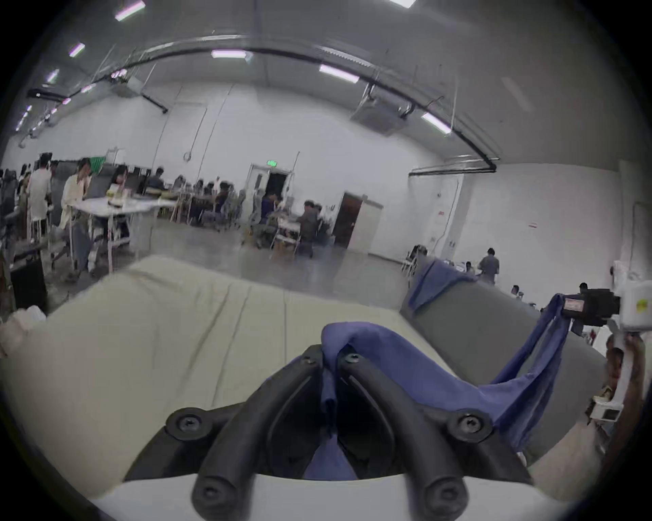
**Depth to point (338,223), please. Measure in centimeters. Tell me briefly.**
Relative to the camera, point (338,223) sits at a depth of 730.9 centimeters.

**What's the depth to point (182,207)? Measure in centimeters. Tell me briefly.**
Relative to the camera, point (182,207) sits at a depth of 406.0 centimeters.

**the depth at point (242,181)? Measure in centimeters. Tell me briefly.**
From the viewpoint of this photo, point (242,181) is 624.1 centimeters away.

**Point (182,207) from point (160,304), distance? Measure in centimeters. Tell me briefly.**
A string stretched from point (182,207) to point (160,304) would measure 482.7 centimeters.

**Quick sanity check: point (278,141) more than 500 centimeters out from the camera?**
Yes.

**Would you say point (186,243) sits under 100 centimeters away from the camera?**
No.

